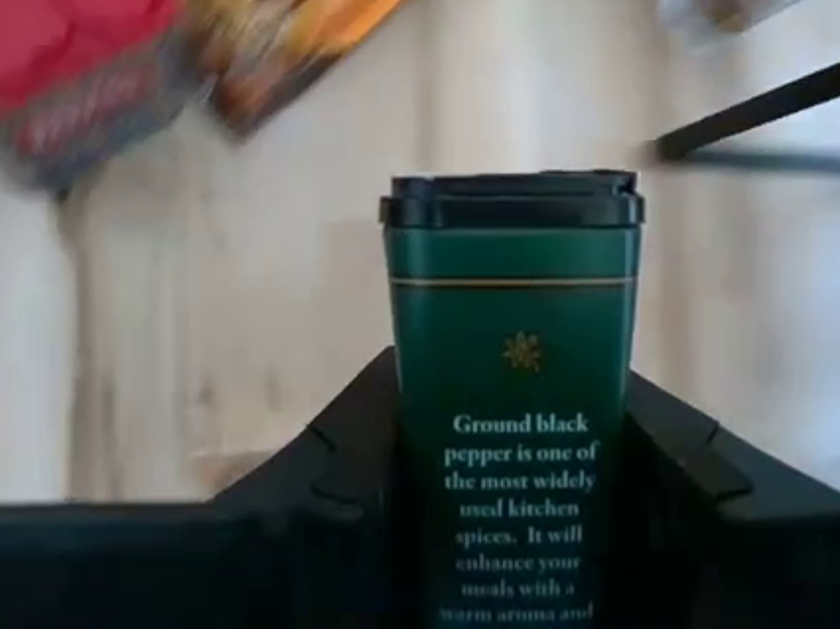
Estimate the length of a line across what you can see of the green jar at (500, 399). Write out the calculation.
Real span ≈ 2.5 cm
Edge pixels: (401, 401), (622, 398)
Span in the image = √((622 − 401)² + (401 − 398)²) = 221 px
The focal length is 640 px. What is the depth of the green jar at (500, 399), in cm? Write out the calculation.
Distance from the camera = focal length × real span / span in the image = 640 × 2.5 / 221 = 7.2 cm
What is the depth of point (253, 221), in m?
0.231
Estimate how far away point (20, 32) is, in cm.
13.9
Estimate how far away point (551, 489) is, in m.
0.072
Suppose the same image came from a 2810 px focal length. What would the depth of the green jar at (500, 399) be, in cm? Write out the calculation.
Distance from the camera = focal length × real span / span in the image = 2810 × 2.5 / 221 = 31.8 cm
